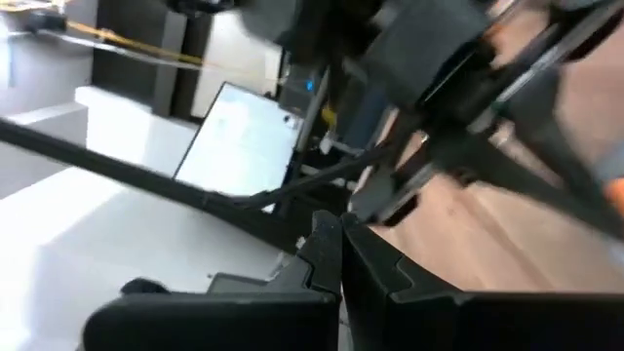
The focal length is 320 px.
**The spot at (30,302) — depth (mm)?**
Approx. 2549 mm

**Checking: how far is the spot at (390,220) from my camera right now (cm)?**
Approx. 22.1 cm

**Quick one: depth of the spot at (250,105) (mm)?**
Approx. 3006 mm

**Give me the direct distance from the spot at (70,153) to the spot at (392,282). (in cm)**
Approx. 71.4 cm

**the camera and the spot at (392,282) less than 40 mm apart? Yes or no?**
No

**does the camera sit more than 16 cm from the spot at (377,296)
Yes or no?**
No

